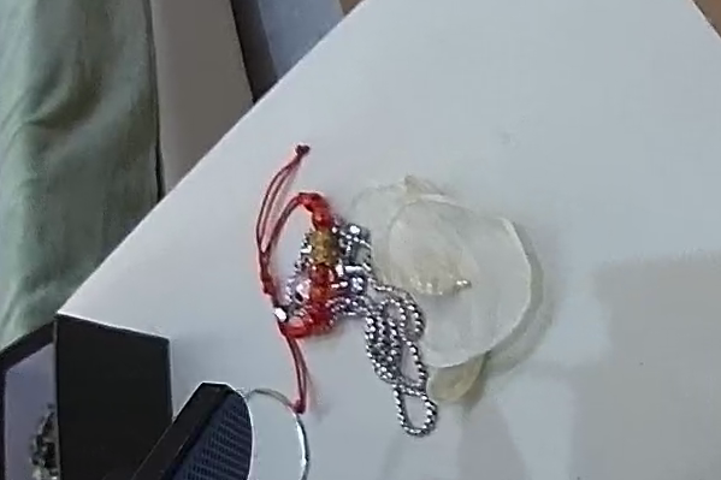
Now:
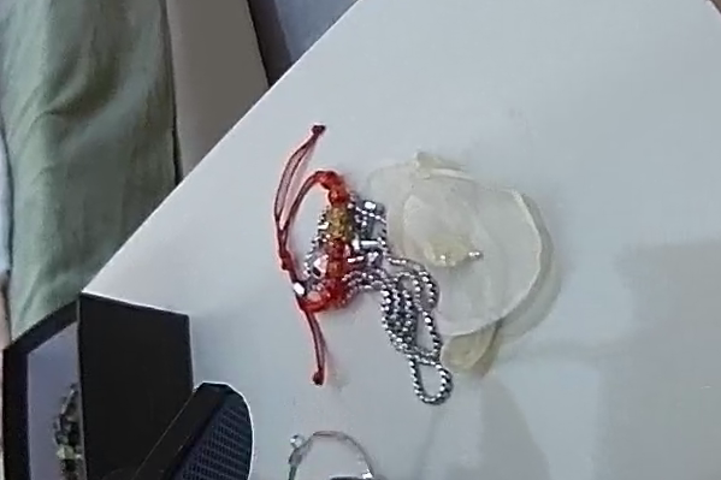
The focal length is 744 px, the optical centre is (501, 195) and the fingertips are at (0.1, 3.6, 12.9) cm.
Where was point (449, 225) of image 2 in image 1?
[436, 252]
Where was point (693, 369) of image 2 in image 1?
[683, 392]
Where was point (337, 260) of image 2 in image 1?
[320, 285]
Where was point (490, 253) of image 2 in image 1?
[478, 282]
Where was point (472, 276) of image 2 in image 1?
[460, 305]
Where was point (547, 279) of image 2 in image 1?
[537, 310]
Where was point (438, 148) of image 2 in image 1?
[426, 172]
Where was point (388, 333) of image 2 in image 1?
[372, 362]
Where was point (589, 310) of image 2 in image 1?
[578, 331]
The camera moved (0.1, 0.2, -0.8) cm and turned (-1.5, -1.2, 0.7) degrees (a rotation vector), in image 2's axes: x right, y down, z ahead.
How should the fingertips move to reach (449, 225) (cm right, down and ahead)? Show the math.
Match in image 1: (436, 252)
Lens distortion: small
Without the rotation = (436, 252) rotated by (1.5, 1.2, -0.7) degrees = (452, 233)
Disparity in y = 233 - 225 = 8 px, too small to triangulate
Depth by eye ≈ 22.9 cm
Right of the camera = (x - centre x) · depth / focal length = (449 - 501) · 22.9 / 744 = -1.6 cm
Down from the camera = (y - centre y) · depth / focal length = (225 - 195) · 22.9 / 744 = 0.9 cm
From the fingertips = (right, down, depth) - fingertips = (-1.6, 0.9, 22.9) - (0.1, 3.6, 12.9) = (-1.7, -2.7, 10.0) cm
If I closed now, would that point be between the fingertips? no
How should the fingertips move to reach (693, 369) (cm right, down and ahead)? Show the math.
Match in image 1: (683, 392)
Lens distortion: too large to triangulate
Depth by eye ≈ 18.3 cm
Right of the camera ≈ 4.9 cm
Down from the camera ≈ 4.5 cm
From the fingertips = (right, down, depth) - fingertips = (4.9, 4.5, 18.3) - (0.1, 3.6, 12.9) = (4.8, 0.9, 5.4) cm
If I closed now, would that point be between the fingertips? no
